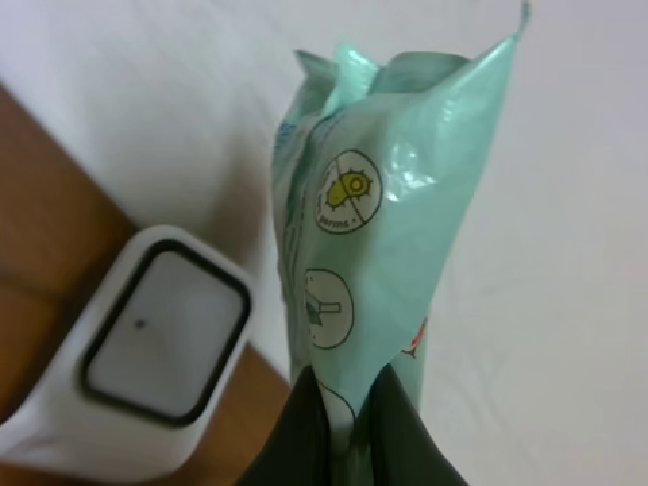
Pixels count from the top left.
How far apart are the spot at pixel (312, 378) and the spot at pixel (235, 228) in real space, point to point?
My estimate is 23.6 cm.
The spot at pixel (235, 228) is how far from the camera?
31.0 cm or so.
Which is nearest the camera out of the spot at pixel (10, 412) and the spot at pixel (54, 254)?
The spot at pixel (10, 412), I think.
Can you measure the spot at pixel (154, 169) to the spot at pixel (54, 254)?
roughly 8.0 cm
